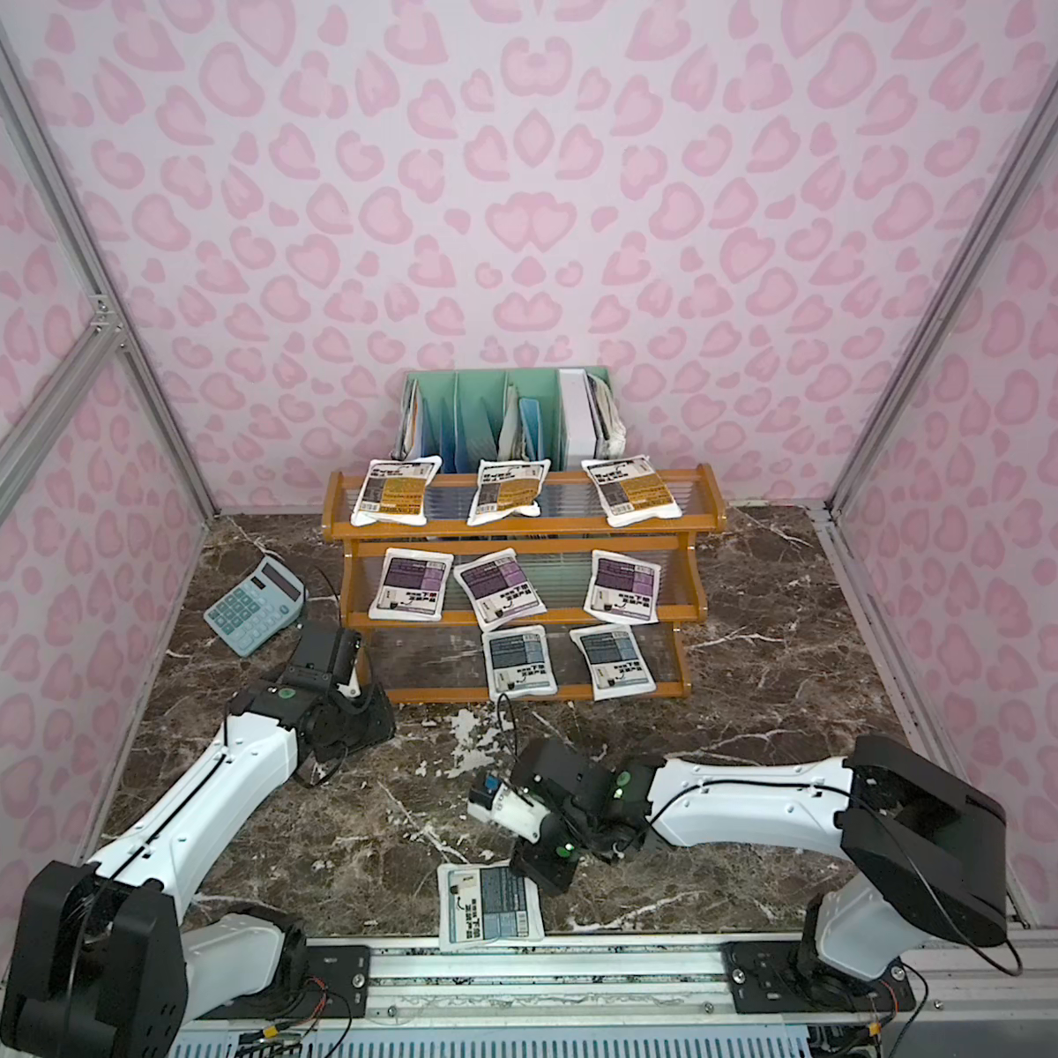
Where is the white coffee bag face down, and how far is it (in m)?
(396, 490), 0.819 m
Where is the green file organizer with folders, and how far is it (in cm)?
(568, 419), 98.0 cm
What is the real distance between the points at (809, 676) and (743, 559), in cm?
24.0
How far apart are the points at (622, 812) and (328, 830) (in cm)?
43.8
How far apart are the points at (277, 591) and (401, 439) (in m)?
0.339
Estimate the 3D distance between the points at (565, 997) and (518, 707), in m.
0.362
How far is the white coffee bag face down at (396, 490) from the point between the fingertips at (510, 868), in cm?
48.9
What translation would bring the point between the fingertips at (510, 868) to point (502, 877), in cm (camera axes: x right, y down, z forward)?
-1.0, 0.9, -0.3
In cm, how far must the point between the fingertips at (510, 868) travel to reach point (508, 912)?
4.8
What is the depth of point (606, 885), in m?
0.820
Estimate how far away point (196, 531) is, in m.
1.251
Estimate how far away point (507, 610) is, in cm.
88.1
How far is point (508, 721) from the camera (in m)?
0.965
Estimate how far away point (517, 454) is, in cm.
98.1
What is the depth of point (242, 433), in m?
1.152
